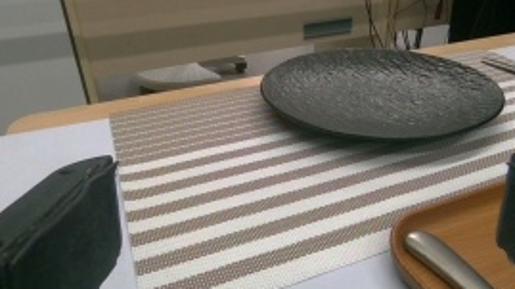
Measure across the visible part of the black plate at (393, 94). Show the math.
Physical size ≈ 19.7 cm
Edges: (263, 95), (502, 95)
Apparent size = 502 - 263 = 239 px
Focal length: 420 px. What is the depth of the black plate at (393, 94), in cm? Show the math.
Depth = focal length × physical size / apparent size = 420 × 19.7 / 239 = 34.6 cm
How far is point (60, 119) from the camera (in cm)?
42.7
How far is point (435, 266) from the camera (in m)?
0.200
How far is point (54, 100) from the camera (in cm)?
130.4
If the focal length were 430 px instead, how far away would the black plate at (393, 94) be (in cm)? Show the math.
Depth = focal length × physical size / apparent size = 430 × 19.7 / 239 = 35.4 cm
